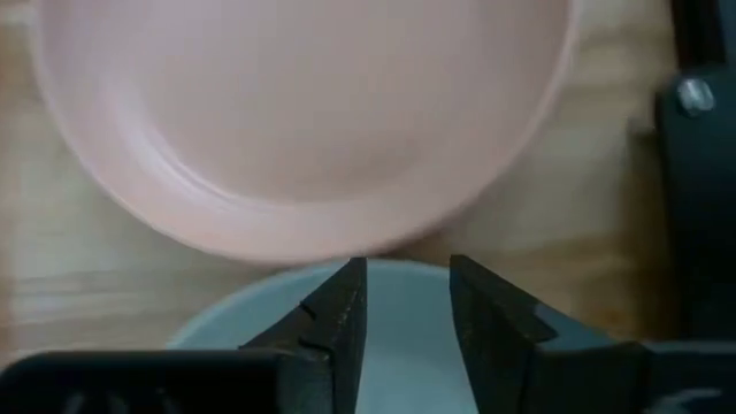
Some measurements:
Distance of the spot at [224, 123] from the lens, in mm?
154 mm
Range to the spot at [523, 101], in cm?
14.0 cm
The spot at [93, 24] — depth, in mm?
155 mm
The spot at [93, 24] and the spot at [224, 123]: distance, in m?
0.070 m
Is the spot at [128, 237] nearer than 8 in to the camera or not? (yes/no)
yes
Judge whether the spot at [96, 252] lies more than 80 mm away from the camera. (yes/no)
yes
